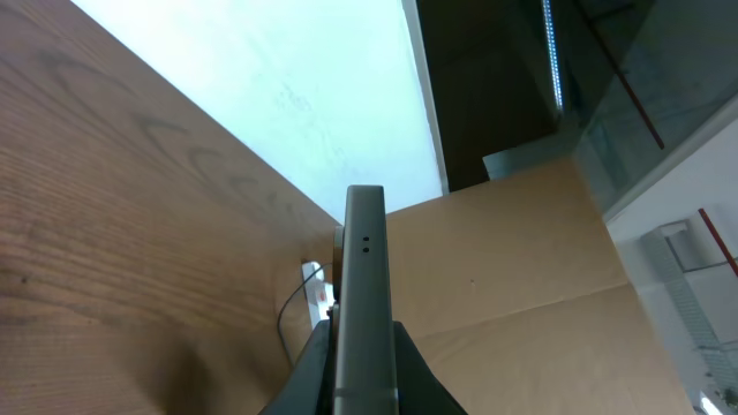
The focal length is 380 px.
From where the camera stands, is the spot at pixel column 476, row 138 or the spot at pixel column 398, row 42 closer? The spot at pixel column 398, row 42 is closest.
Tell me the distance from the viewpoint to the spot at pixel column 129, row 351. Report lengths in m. Looks like 0.357 m.
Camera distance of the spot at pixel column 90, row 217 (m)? I'd say 0.359 m.
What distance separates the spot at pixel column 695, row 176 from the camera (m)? I'd estimate 1.613 m.
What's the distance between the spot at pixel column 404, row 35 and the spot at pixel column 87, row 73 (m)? I get 0.426 m.
